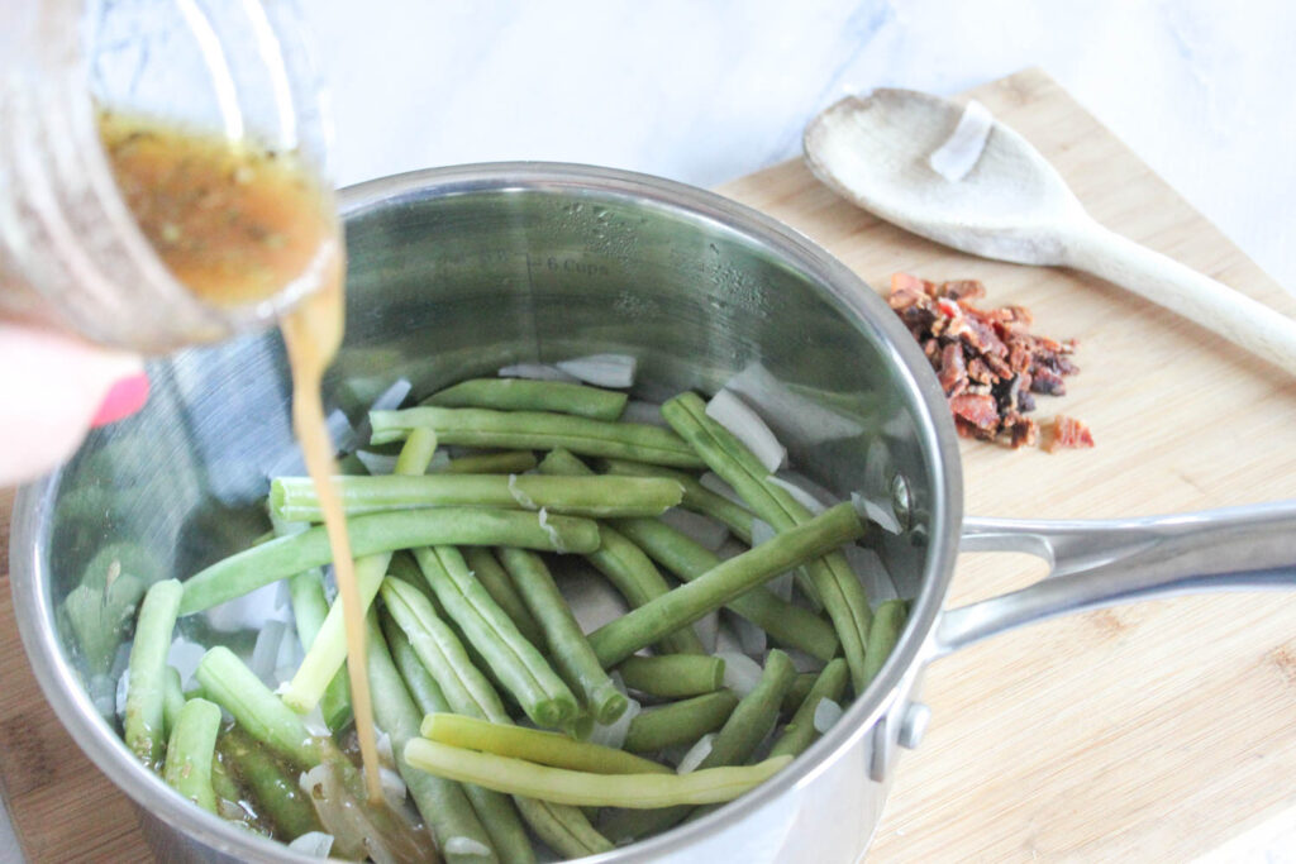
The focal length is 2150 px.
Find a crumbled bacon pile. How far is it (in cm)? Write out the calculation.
Position in the image: (986, 362)
Edges: (896, 273), (1090, 444)
Span in pixels = √((1090 - 896)² + (444 - 273)²) = 259 px
Real span ≈ 5.4 cm
Distance = focal length · real span / span in pixels = 2150 · 5.4 / 259 = 44.8 cm
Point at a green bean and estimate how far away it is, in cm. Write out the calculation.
Position in the image: (382, 538)
Edges: (184, 585), (592, 523)
Span in pixels = √((592 - 184)² + (585 - 523)²) = 413 px
Real span ≈ 7.9 cm
Distance = focal length · real span / span in pixels = 2150 · 7.9 / 413 = 41.1 cm
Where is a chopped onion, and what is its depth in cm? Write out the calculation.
Position in the image: (791, 410)
Edges: (733, 377), (854, 437)
Span in pixels = √((854 - 733)² + (437 - 377)²) = 135 px
Real span ≈ 2.7 cm
Distance = focal length · real span / span in pixels = 2150 · 2.7 / 135 = 43.0 cm
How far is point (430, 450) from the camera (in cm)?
42.9
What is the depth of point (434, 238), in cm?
41.8
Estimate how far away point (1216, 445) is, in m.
0.440
